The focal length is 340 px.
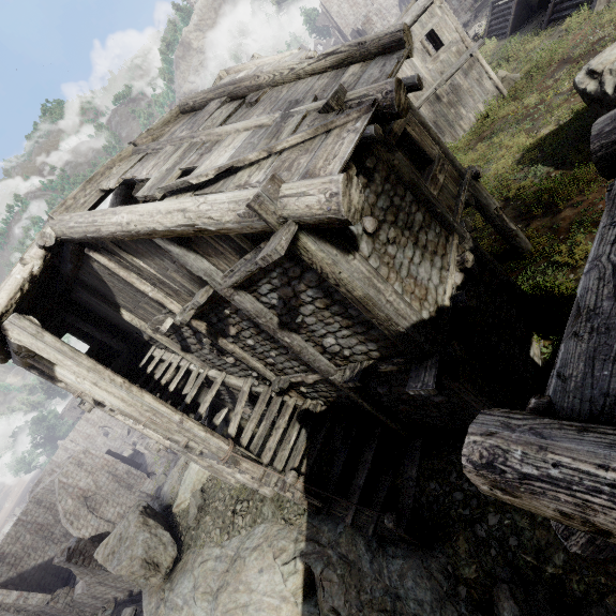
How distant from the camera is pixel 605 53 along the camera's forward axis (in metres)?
8.67

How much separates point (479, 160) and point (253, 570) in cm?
1676

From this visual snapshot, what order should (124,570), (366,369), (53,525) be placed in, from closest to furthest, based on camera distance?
1. (366,369)
2. (124,570)
3. (53,525)

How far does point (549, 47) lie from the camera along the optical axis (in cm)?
1600

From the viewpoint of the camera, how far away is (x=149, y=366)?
11055 millimetres

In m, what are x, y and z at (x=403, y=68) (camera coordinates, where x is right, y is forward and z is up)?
(4.39, 15.75, 11.05)

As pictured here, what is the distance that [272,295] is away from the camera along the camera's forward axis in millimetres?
5963

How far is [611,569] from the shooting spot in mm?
1825

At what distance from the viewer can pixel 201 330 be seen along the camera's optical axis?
27.1 ft

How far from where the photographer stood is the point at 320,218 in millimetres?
3956

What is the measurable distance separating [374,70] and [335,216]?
3.97 m

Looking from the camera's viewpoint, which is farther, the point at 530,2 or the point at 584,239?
the point at 530,2

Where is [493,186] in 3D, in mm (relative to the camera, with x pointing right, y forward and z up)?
(6514, 11927, 4263)

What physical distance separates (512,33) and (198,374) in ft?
88.5

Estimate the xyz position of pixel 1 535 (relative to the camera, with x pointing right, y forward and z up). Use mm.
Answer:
(-64879, 73840, -48067)

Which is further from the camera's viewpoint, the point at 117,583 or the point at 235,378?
the point at 117,583

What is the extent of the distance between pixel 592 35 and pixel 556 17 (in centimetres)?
532

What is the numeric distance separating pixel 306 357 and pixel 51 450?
91.4 m

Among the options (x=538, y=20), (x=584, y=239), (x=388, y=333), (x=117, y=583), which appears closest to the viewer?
(x=388, y=333)

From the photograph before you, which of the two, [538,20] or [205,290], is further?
[538,20]

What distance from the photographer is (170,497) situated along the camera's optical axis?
55.1ft

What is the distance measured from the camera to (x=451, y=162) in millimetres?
7672

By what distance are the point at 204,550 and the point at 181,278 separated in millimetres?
10469
